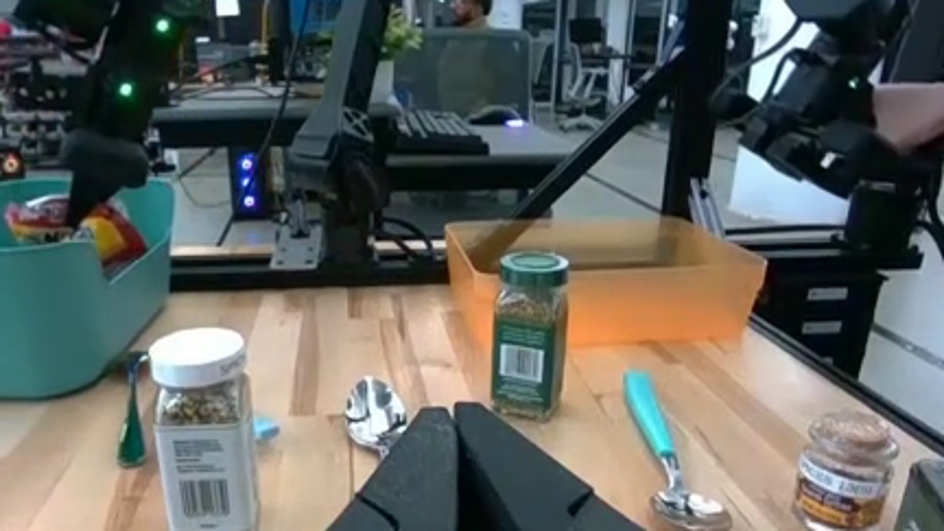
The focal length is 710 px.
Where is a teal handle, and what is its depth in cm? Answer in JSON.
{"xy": [641, 394], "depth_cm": 48.3}
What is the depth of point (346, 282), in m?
0.762
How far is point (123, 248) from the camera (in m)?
0.583
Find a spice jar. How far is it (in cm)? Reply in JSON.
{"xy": [204, 427], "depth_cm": 33.5}
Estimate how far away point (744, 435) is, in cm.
45.8
